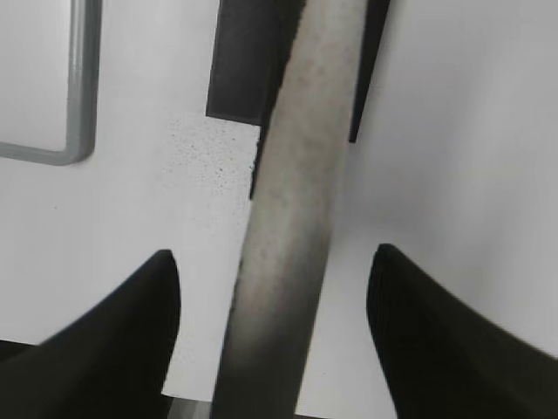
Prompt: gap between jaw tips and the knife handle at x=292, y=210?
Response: 0.046 metres

